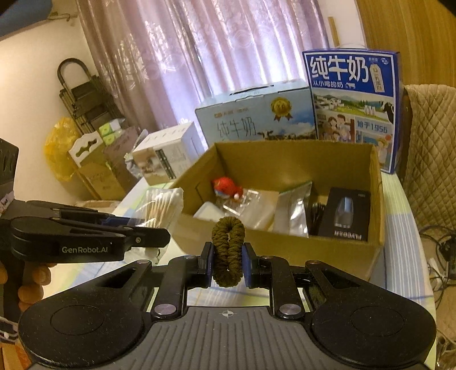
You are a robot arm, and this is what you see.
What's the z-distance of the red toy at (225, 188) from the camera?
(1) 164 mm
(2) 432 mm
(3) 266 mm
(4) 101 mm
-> (2)
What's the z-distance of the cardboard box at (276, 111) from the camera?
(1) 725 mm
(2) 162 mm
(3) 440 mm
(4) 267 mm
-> (3)
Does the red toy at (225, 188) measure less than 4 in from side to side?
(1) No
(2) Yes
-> (2)
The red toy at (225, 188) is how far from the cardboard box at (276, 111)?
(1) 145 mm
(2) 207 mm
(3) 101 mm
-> (2)
